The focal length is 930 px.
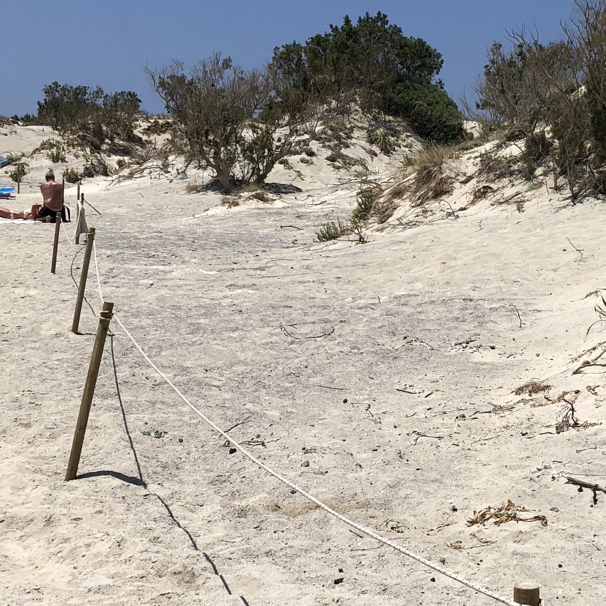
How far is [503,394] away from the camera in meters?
7.88

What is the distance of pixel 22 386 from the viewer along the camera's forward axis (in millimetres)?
8452

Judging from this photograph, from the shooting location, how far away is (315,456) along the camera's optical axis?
6.77 metres

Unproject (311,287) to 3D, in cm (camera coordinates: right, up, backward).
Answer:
(14, 22, -1288)

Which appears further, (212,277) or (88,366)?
(212,277)

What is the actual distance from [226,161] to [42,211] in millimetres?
5676

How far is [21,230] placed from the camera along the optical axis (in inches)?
738

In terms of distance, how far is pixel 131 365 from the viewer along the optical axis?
9.15 metres

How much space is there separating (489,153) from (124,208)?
9.31 m

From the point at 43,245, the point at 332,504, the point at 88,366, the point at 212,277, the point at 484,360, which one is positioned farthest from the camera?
the point at 43,245

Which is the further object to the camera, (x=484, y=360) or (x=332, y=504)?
(x=484, y=360)

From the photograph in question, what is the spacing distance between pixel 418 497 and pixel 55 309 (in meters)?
6.78

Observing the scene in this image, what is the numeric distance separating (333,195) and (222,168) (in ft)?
10.8

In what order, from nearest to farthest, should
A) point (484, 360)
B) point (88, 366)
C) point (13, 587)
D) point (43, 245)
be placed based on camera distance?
1. point (13, 587)
2. point (88, 366)
3. point (484, 360)
4. point (43, 245)

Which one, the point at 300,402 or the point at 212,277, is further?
the point at 212,277

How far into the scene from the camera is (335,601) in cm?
462

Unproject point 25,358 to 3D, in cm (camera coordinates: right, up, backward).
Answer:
(-262, -52, -935)

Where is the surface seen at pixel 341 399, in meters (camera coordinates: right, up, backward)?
(0.35, -0.83, -8.12)

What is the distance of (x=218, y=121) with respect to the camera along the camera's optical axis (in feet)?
79.7

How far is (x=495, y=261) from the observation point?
42.1 ft

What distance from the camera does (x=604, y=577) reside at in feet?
15.0

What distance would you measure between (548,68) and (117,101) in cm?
2328

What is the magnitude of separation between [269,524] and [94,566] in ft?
3.37
